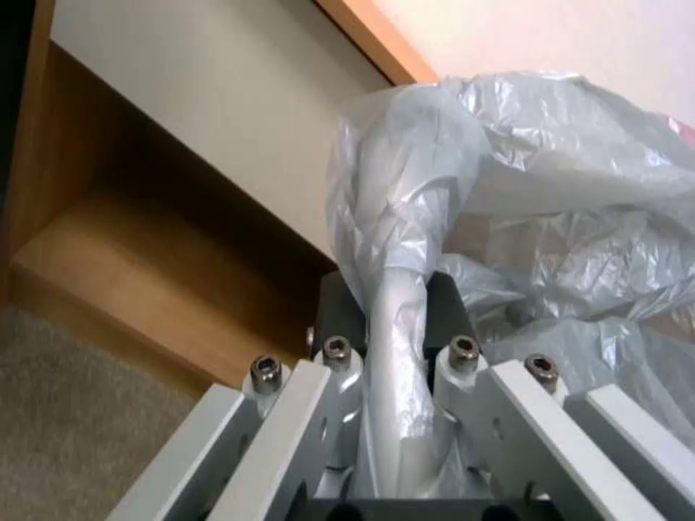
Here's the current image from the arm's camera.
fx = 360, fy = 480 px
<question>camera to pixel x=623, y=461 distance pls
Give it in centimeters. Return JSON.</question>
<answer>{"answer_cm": 7.1}</answer>
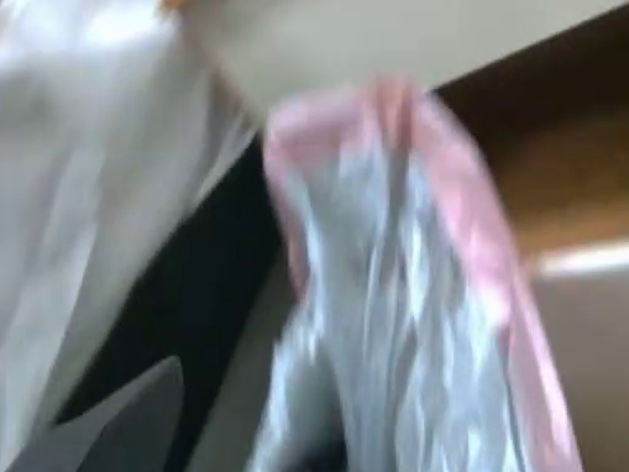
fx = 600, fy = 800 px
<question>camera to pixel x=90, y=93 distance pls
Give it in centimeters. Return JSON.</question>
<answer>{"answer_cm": 58.4}</answer>
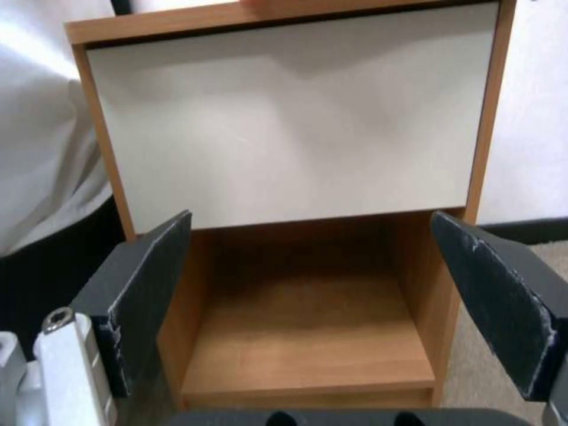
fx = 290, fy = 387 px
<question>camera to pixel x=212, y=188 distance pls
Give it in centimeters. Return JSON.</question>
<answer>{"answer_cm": 29.8}</answer>
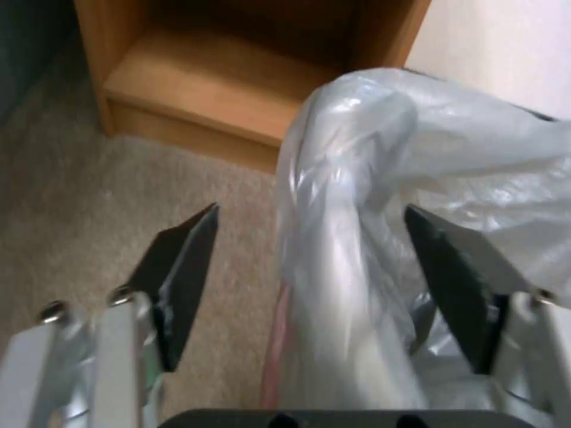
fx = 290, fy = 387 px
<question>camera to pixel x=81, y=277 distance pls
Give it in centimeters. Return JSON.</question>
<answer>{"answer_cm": 33.7}</answer>
